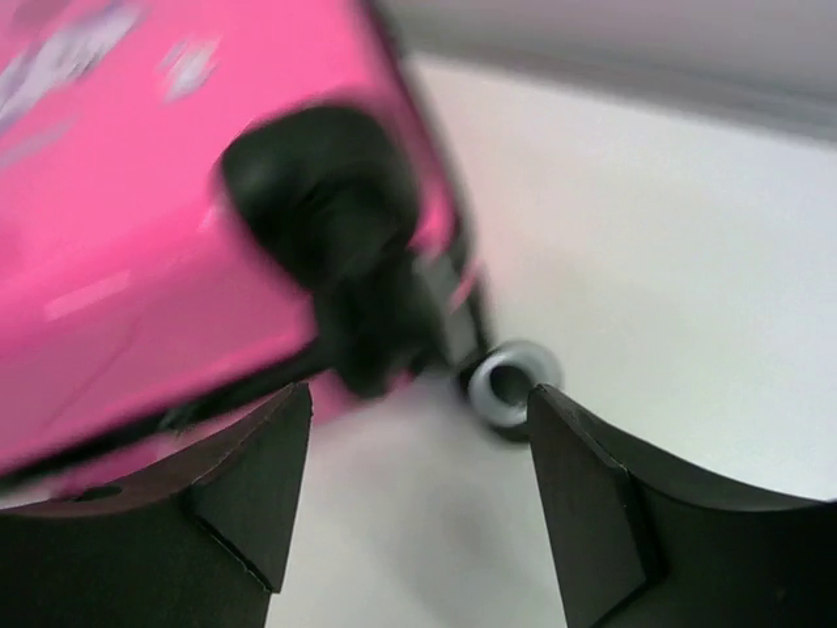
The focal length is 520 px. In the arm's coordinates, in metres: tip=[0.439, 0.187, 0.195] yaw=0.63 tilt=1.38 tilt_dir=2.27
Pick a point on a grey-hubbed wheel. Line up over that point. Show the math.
Grey-hubbed wheel: at (504, 382)
Going straight down, the gripper lands at: (530, 505)
Gap right in the picture ~ -0.002 m
Gap up in the picture ~ 0.063 m
Picture right, in the arm's axes = (cos(yaw), sin(yaw)) = (cos(0.63), sin(0.63)) = (0.808, 0.589)
Picture up, in the arm's axes = (-sin(yaw), cos(yaw)) = (-0.589, 0.808)
Move = gap right * picture right + gap up * picture up = -0.002 * (0.808, 0.589) + 0.063 * (-0.589, 0.808) = (-0.039, 0.050) m
Target = tip + move = (0.439, 0.187) + (-0.039, 0.050) = (0.400, 0.237) m
Distance to move = sqrt((-0.039)**2 + 0.050**2) = 0.063 m
Lined up before moving (within 0.02 m)? 0.063 >= 0.02, so no
